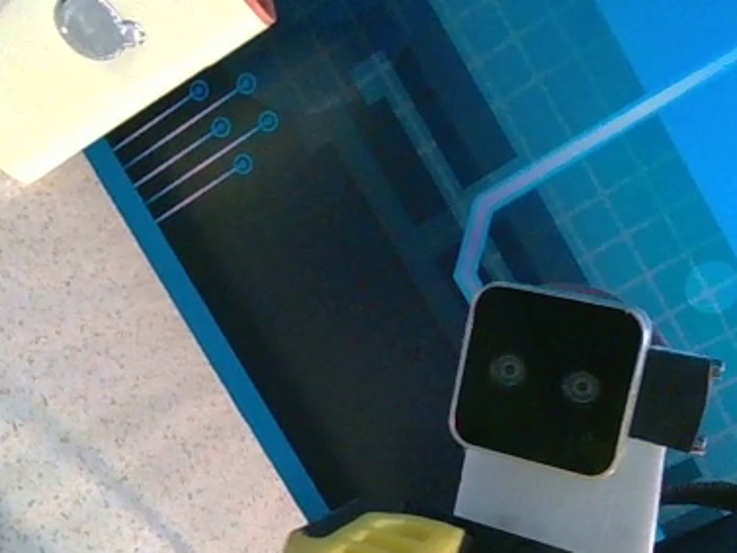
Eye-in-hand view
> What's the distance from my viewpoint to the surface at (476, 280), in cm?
Maybe 64.8 cm.
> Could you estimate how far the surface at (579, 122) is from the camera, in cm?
Depth: 62.1 cm.
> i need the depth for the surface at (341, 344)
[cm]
The camera is 67.7 cm from the surface at (341, 344).
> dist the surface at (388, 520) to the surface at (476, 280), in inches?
Best guess: 19.6 in.
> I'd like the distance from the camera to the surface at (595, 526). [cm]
It's about 17.7 cm away.
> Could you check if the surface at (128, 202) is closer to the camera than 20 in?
No.
